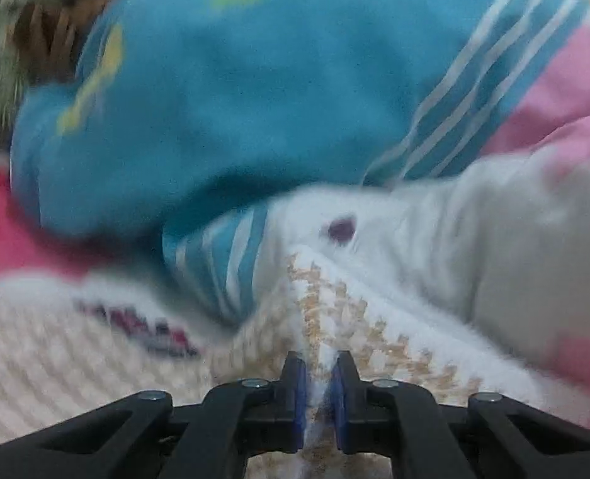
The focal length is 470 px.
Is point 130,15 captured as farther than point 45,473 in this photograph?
Yes

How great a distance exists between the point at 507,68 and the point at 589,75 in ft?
0.237

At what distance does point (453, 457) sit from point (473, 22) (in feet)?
1.150

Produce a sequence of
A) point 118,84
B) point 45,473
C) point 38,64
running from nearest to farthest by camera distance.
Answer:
point 45,473 < point 118,84 < point 38,64

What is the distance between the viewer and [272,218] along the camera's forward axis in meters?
0.266

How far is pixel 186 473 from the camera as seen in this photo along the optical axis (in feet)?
0.211

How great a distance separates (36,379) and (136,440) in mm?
198

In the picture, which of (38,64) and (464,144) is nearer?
(464,144)

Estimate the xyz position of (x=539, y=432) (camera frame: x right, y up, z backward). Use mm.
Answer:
(45, -35, -72)

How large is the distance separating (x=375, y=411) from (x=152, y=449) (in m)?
0.045

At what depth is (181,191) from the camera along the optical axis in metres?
0.296

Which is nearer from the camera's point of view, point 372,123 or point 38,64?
point 372,123

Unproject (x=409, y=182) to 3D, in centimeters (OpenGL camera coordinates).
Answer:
(8.1, 4.2, -32.8)

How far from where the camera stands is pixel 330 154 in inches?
12.12

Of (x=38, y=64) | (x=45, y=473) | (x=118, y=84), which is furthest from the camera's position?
(x=38, y=64)

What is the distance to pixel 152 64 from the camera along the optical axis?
11.71 inches

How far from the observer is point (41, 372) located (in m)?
0.234

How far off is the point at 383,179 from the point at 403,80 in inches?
2.87

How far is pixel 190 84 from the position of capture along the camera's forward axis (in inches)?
11.71

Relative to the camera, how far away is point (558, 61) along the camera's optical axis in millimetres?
321

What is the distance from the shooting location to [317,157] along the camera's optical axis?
1.004 feet

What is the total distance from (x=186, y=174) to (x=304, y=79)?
3.92 inches

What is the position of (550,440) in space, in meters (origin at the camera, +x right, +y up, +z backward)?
(0.046, -0.035, -0.070)
